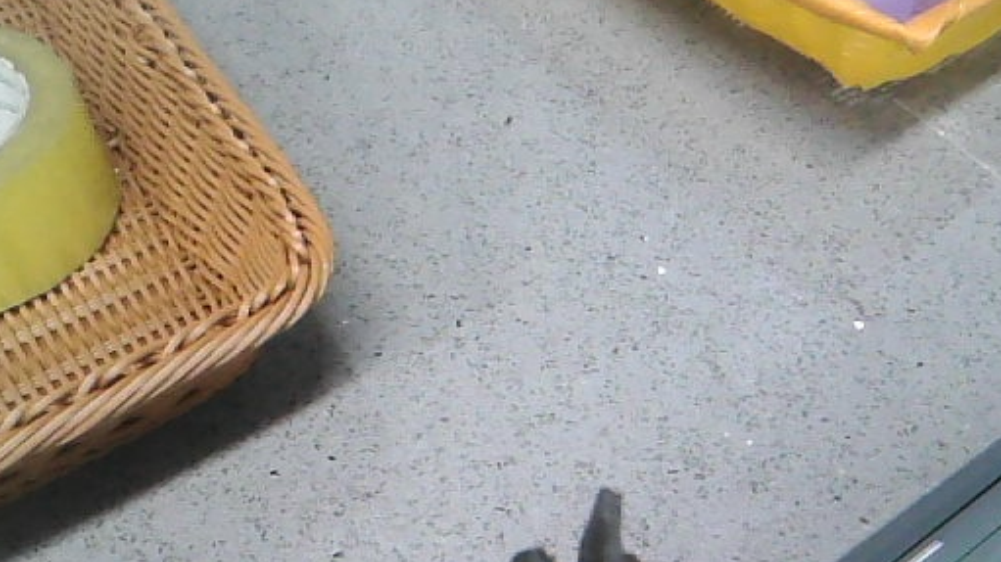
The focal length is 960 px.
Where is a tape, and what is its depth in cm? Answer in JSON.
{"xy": [18, 161], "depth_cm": 32.7}
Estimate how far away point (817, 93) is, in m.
0.45
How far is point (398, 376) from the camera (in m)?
0.36
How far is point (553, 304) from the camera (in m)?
0.38
